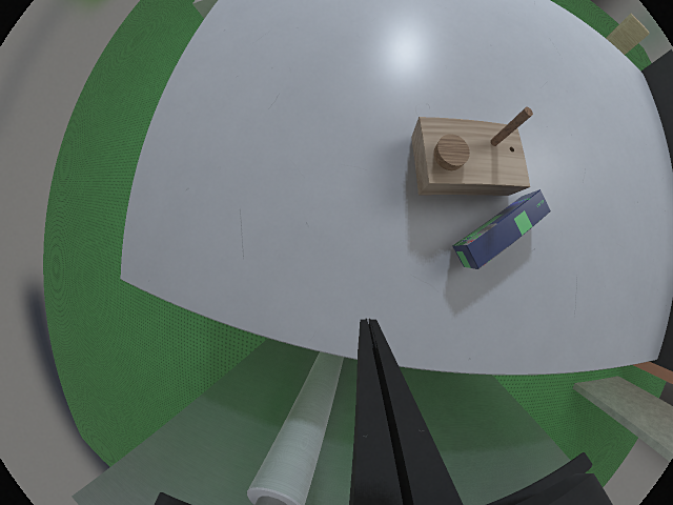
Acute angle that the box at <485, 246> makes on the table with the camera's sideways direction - 31 deg
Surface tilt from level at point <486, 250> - 0 deg
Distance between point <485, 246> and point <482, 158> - 0.074 m
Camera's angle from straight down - 7 deg
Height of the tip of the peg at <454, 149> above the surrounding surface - 0.013 m
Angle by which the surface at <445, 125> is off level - 0 deg
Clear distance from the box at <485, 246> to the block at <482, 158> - 0.008 m
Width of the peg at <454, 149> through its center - 0.027 m
